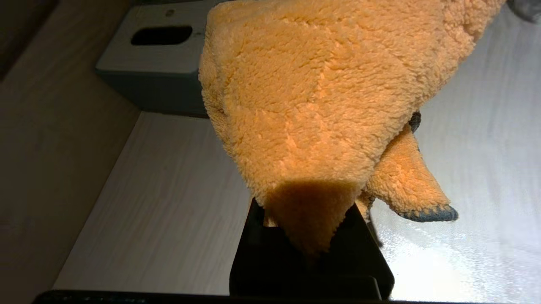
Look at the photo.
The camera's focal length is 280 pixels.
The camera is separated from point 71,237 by 35 centimeters.
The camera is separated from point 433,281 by 22 centimeters.
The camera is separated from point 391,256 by 24 centimeters.
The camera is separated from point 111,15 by 35 centimeters.
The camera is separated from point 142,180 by 36 centimeters.
